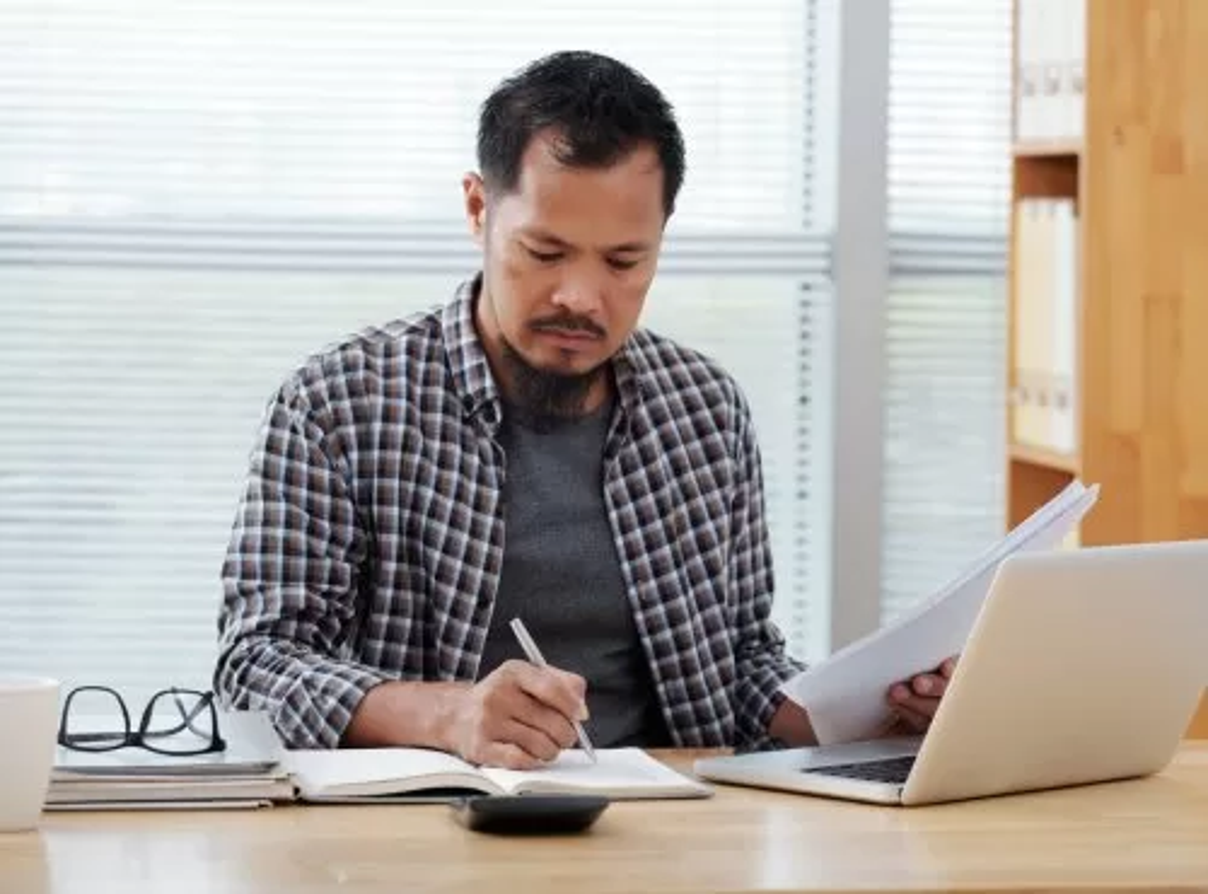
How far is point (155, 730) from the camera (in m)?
3.035
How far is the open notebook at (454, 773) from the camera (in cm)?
295.3
